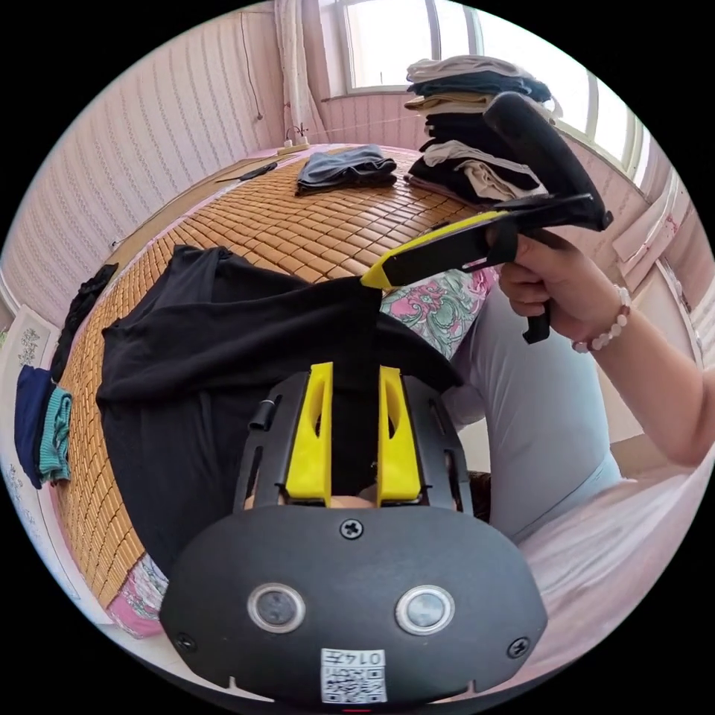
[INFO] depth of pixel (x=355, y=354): 19.1 cm.
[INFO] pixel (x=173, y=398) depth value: 17.2 cm.
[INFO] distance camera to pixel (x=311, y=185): 38.1 cm.
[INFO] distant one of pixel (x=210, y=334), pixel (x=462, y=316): Pixel (x=462, y=316).
